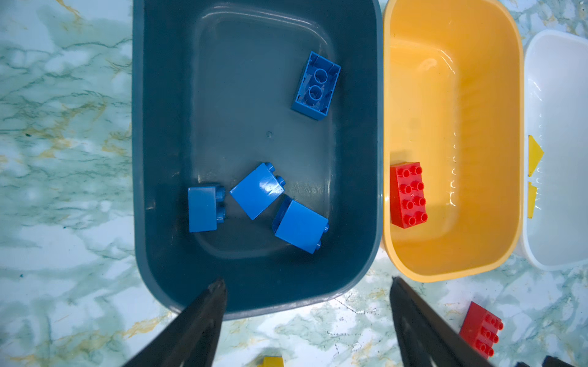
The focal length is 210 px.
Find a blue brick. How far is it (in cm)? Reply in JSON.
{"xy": [299, 226], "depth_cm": 18.1}
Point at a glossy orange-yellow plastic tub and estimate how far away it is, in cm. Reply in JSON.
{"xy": [452, 42], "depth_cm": 24.1}
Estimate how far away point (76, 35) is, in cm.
16.3
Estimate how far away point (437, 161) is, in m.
0.259
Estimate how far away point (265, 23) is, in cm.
20.0
